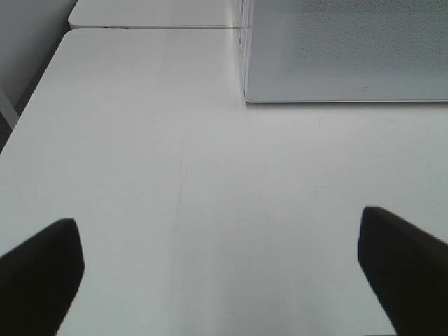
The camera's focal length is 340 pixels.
With 79 cm more along my pointing direction, would I still be short of the microwave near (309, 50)?
=> No.
What move in the plane normal to the approach direction makes the tool tip face the microwave head-on? Answer in a sentence.
=> Move the gripper 12.2 cm to the right and 3.5 cm up.
